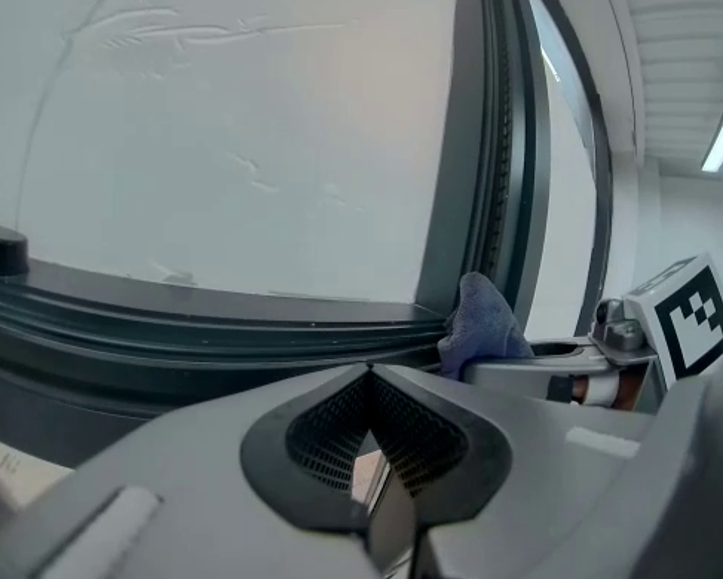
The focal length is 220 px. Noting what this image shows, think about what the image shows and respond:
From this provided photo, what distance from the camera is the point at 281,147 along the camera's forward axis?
14.7cm

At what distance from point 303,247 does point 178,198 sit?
101mm

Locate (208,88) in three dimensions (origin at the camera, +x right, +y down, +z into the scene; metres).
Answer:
(-0.114, -0.142, 0.105)

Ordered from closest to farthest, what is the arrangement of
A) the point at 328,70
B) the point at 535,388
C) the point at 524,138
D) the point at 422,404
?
1. the point at 422,404
2. the point at 535,388
3. the point at 328,70
4. the point at 524,138

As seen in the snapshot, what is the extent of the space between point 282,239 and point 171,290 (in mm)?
88

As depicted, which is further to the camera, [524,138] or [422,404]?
[524,138]

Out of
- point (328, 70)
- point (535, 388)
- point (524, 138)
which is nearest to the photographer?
point (535, 388)

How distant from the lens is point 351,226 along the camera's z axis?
0.641 ft

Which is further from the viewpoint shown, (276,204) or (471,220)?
(471,220)

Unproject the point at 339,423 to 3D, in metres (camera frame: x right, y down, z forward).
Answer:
(-0.009, 0.057, 0.088)

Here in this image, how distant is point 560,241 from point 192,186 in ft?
2.966

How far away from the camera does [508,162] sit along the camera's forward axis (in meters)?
0.171

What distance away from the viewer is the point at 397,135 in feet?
0.638

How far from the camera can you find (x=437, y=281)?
9.15 inches

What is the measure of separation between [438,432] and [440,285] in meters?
0.178

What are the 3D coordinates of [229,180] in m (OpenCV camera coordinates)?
(-0.096, -0.076, 0.136)

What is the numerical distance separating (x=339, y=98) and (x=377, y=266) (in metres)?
0.163

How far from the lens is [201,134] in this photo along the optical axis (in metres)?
0.115

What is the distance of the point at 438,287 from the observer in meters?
0.230

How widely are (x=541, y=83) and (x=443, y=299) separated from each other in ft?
1.020

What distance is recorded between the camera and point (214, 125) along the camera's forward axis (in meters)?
0.118

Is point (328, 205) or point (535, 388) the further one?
point (328, 205)

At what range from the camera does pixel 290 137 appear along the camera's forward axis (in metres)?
0.148
